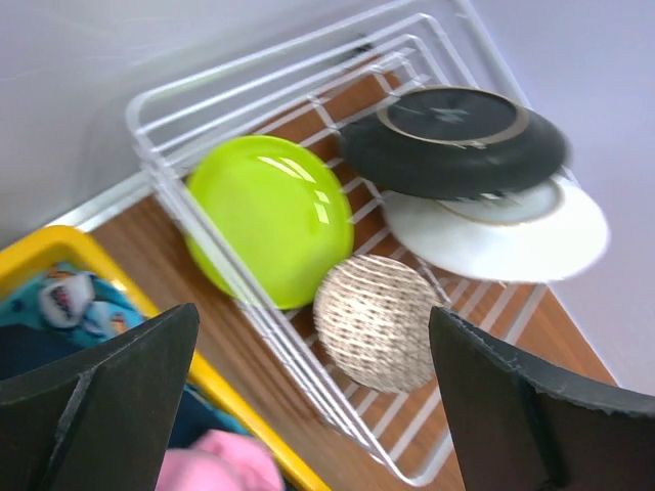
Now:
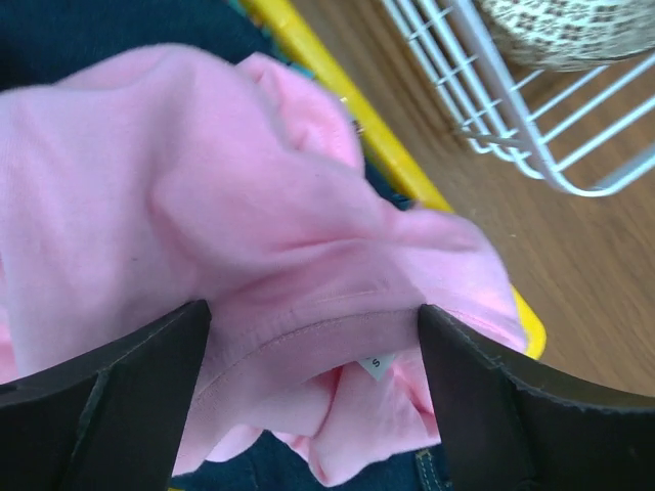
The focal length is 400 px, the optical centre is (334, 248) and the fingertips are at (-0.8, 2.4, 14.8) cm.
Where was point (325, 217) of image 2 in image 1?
out of view
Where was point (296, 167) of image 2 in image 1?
out of view
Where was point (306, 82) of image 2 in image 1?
[243, 440]
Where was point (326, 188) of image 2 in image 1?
out of view
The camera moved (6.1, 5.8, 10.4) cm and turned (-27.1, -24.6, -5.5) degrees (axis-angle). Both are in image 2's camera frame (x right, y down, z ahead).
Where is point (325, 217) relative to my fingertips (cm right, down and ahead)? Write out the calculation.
In image 1: out of view, so can't triangulate
Estimated depth ~ 13.3 cm
Right of the camera = (x - centre x) * depth / focal length = (325 - 334) * 13.3 / 400 = -0.3 cm
Down from the camera = (y - centre y) * depth / focal length = (217 - 248) * 13.3 / 400 = -1.0 cm
From the fingertips = (right, down, depth) - fingertips = (-0.3, -1.0, 13.3) - (-0.8, 2.4, 14.8) = (0.5, -3.4, -1.5) cm
Between the fingers? no
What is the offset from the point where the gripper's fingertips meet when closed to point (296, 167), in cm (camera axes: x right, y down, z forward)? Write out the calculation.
In image 1: out of view, so can't triangulate
Estimated depth ~ 13.1 cm
Right of the camera = (x - centre x) * depth / focal length = (296 - 334) * 13.1 / 400 = -1.2 cm
Down from the camera = (y - centre y) * depth / focal length = (167 - 248) * 13.1 / 400 = -2.7 cm
From the fingertips = (right, down, depth) - fingertips = (-1.2, -2.7, 13.1) - (-0.8, 2.4, 14.8) = (-0.4, -5.1, -1.7) cm
Between the fingers? no
